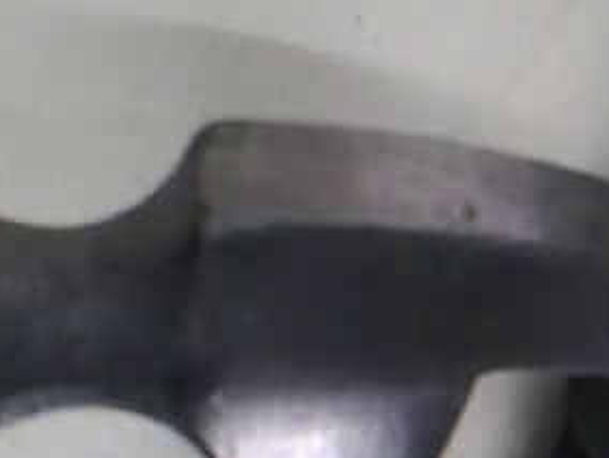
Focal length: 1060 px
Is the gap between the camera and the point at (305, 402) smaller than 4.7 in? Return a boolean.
True
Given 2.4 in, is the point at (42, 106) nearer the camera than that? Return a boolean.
False
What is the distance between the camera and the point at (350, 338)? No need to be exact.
I'd say 4 in.
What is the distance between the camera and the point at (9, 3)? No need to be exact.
It's about 5 in away.
